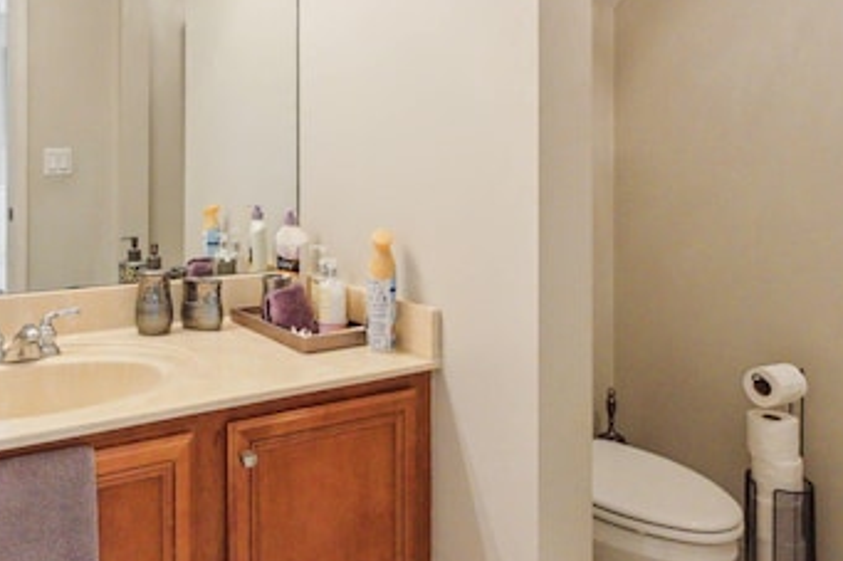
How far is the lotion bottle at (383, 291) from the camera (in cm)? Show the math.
Endpoints: (381, 230), (381, 352)
Real span ≈ 25.9 cm
Span in pixels = 352 − 230 = 122 px
Focal length ≈ 740 px
Distance from the camera = focal length × real span ÷ span in pixels = 740 × 25.9 ÷ 122 = 157.1 cm
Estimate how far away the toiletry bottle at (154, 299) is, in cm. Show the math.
Endpoints: (153, 270), (153, 336)
Real span ≈ 15.7 cm
Span in pixels = 336 − 270 = 66 px
Distance from the camera = focal length × real span ÷ span in pixels = 740 × 15.7 ÷ 66 = 176.0 cm
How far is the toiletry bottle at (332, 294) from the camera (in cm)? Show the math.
Endpoints: (325, 256), (334, 331)
Real span ≈ 17.3 cm
Span in pixels = √((334 − 325)² + (331 − 256)²) = 76 px
Distance from the camera = focal length × real span ÷ span in pixels = 740 × 17.3 ÷ 76 = 168.4 cm
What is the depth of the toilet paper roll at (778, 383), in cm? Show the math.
Endpoints: (742, 385), (808, 385)
Real span ≈ 17.7 cm
Span in pixels = 808 − 742 = 66 px
Distance from the camera = focal length × real span ÷ span in pixels = 740 × 17.7 ÷ 66 = 198.5 cm
